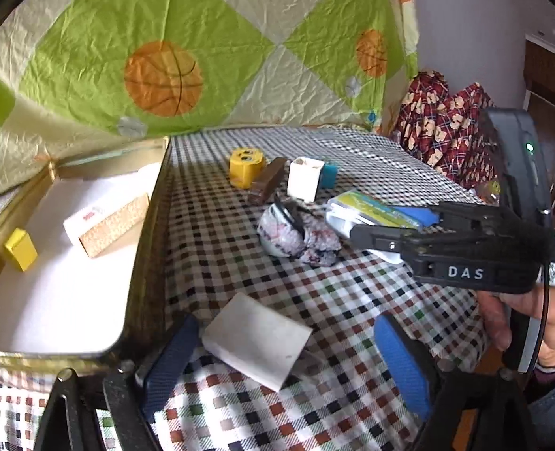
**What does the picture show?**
A gripper reaches toward a small white object on a checkered cloth, with a tray and other small items nearby and a hand holding a black handheld device on the right.

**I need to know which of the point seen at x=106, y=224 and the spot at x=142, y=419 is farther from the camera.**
point seen at x=106, y=224

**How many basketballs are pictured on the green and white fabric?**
There are two basketballs pictured on the fabric.

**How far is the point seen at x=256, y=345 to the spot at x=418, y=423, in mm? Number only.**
104

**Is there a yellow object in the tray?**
Yes, there is a small yellow object in the tray.

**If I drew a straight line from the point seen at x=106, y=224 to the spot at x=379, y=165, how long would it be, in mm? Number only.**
445

